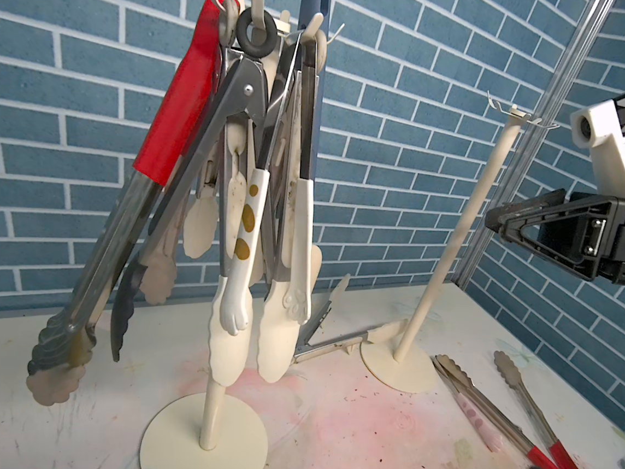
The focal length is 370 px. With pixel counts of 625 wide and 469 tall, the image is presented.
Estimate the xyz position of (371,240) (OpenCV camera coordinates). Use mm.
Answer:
(133, 16, 808)

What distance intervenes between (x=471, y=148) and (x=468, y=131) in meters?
0.047

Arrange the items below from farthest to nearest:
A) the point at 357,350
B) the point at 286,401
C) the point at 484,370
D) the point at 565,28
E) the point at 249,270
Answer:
the point at 565,28 > the point at 484,370 > the point at 357,350 > the point at 286,401 > the point at 249,270

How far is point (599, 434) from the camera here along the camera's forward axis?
0.601 metres

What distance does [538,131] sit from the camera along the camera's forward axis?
0.835 meters

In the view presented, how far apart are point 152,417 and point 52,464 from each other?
3.79 inches

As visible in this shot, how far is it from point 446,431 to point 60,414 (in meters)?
0.501

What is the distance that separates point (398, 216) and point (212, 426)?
0.564m

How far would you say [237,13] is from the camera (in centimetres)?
22.2

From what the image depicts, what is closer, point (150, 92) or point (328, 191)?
point (150, 92)

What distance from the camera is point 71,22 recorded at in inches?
16.25

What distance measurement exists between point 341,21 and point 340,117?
12.9 cm

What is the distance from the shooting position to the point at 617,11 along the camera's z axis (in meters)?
0.721

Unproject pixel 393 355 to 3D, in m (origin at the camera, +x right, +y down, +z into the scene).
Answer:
(0.146, 0.203, 0.627)

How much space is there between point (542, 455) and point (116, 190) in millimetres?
701

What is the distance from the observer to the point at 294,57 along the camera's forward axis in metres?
0.221

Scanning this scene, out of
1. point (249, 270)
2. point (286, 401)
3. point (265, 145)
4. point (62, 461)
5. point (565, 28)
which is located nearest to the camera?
point (265, 145)

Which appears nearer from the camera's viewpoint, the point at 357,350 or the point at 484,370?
the point at 357,350

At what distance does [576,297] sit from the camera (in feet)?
2.501

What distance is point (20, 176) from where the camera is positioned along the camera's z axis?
1.483 feet

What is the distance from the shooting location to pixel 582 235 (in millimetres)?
275

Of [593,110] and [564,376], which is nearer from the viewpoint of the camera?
[593,110]

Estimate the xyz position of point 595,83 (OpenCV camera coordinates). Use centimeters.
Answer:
(59.4, -29.2, 74.7)
